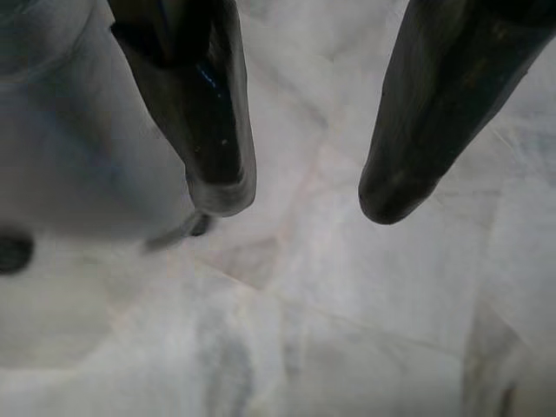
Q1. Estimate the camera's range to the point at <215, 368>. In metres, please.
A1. approx. 0.603 m

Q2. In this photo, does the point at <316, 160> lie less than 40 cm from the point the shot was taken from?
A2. no

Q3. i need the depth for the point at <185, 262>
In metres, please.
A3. approx. 0.617 m

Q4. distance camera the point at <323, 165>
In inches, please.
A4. approx. 27.6 in

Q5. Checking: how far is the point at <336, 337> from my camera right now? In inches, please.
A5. approx. 24.8 in

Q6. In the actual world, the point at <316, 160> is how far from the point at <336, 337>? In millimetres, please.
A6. approx. 335 mm

